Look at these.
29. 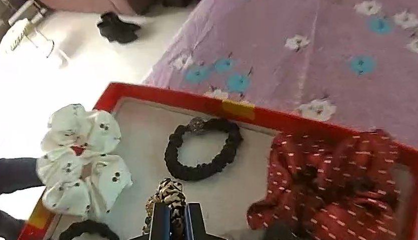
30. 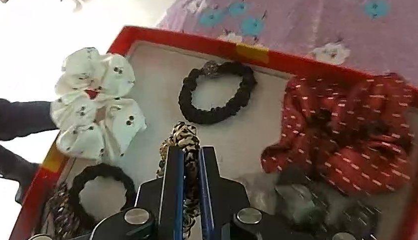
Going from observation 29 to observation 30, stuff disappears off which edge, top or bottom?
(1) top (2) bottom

(1) top

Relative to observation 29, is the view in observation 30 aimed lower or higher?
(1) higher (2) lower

(2) lower

